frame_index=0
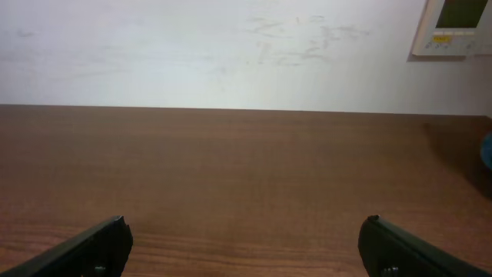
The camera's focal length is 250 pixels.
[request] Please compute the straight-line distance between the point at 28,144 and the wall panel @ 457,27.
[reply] 87.3 cm.
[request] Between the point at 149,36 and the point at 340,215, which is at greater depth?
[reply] The point at 149,36.
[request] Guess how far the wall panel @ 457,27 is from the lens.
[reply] 49.4 cm.
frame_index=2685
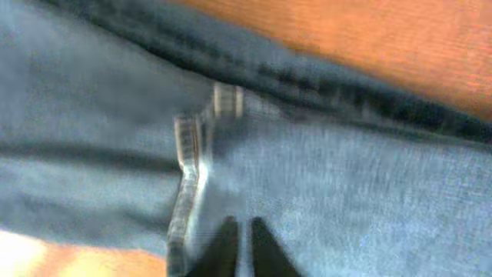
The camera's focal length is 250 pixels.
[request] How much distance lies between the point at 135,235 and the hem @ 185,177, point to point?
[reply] 6.7 cm.
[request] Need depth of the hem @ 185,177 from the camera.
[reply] 19.9 cm.
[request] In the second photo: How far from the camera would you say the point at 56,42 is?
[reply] 21.3 cm.
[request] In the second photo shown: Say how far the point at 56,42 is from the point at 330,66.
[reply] 23.2 cm.
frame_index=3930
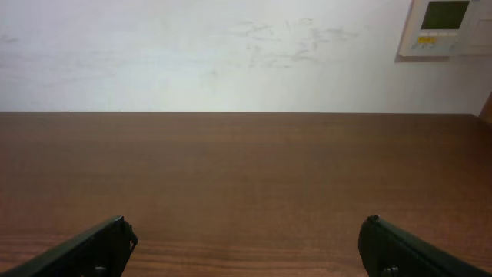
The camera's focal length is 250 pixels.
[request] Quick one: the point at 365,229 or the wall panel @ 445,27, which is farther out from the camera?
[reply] The wall panel @ 445,27.
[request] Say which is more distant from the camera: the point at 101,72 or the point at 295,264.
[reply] The point at 101,72.
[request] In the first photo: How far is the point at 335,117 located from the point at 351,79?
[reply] 9.3 cm.
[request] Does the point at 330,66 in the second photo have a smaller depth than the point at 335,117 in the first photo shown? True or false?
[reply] True.
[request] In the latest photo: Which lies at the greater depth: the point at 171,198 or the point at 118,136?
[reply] The point at 118,136.
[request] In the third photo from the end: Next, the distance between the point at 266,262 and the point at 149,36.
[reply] 51.9 cm.
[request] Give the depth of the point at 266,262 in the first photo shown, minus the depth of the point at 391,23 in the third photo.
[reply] -24.6 cm.
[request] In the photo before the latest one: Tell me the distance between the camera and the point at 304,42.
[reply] 20.1 cm.
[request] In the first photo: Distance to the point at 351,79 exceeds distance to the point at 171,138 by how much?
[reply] 7.7 cm.
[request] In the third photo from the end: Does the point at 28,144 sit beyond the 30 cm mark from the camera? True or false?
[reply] True.
